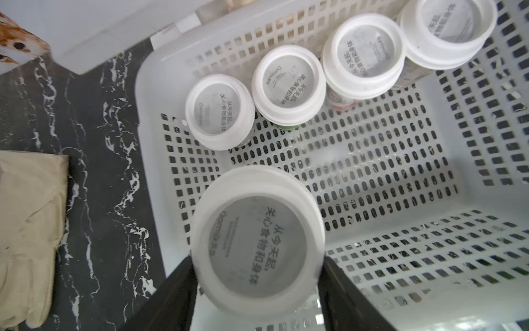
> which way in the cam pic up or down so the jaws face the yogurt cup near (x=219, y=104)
up
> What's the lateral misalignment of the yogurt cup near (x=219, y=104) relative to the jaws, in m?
left: 0.040 metres
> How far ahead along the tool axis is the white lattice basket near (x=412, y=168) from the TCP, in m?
0.133 metres
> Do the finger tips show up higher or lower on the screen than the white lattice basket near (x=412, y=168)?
lower
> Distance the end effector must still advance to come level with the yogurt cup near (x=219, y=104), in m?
0.130 metres
